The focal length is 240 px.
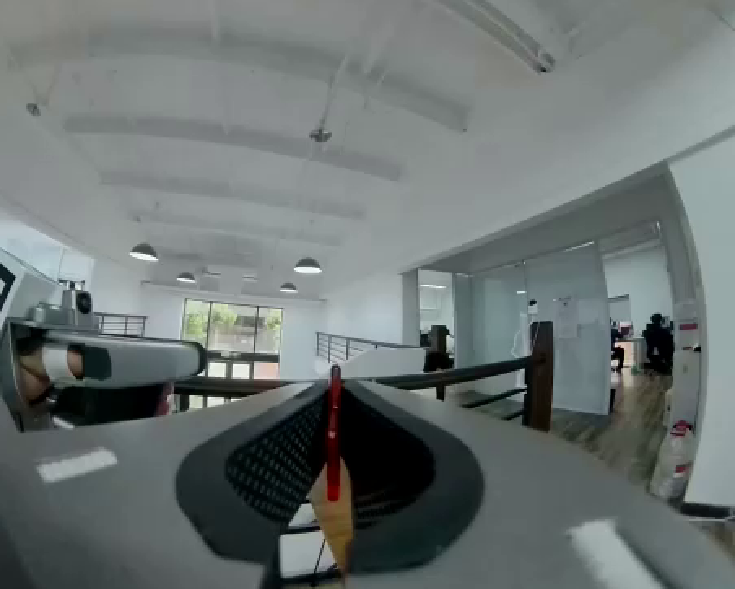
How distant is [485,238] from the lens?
8.269 ft

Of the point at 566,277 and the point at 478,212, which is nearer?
the point at 478,212

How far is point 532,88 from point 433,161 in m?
1.649

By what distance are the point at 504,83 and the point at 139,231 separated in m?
7.981

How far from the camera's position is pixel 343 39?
1567mm

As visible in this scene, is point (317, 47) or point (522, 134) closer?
point (317, 47)

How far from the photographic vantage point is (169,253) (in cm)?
599.0

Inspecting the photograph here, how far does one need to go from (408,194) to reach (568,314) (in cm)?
319.1

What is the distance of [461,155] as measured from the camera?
271.6 centimetres

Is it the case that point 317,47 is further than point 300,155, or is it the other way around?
point 300,155

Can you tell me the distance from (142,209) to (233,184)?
2541 mm

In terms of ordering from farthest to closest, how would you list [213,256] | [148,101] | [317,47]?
[213,256]
[148,101]
[317,47]

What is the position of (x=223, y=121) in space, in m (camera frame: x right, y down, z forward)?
(-1.873, -2.266, 2.439)

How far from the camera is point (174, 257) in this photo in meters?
5.950

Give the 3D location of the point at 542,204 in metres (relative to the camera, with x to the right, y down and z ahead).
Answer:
(1.541, -0.739, 1.846)

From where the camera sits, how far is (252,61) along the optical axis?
1.547 meters

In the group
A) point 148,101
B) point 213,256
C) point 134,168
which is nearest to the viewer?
point 148,101

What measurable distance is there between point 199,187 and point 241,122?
1.848 metres

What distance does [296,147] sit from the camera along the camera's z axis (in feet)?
10.200

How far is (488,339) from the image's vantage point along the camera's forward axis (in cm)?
476.4

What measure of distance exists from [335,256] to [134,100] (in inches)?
224.91

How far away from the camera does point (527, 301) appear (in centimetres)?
405.8

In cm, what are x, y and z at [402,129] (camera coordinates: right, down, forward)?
(51.5, -219.4, 287.5)
